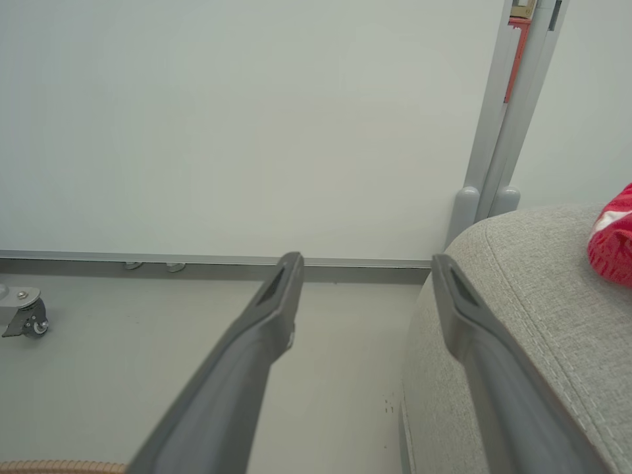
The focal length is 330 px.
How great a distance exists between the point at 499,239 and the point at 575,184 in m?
0.427

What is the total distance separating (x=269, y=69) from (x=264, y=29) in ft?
0.161

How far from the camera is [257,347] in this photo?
0.265 feet

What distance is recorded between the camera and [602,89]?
0.448 metres

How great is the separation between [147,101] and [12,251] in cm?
48.9

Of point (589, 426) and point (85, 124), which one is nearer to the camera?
point (589, 426)

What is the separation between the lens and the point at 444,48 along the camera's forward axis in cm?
45.5

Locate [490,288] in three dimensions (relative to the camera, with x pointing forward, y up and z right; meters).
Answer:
(0.219, -0.036, 0.125)

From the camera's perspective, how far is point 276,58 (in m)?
0.490

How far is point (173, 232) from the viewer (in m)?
0.666

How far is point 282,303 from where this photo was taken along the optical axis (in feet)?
0.301

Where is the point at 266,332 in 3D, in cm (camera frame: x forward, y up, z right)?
(8.5, -2.5, -1.3)

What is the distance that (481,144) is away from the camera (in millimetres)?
516

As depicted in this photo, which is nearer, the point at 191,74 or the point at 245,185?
the point at 191,74

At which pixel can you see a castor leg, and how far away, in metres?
[27, 322], 0.614 metres

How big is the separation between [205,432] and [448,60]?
53.8 cm

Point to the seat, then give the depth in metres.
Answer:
(593, 343), 0.148 metres

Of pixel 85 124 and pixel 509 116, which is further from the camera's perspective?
pixel 85 124

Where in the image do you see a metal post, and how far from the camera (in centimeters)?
(501, 131), 50.4 centimeters

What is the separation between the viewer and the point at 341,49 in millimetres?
473
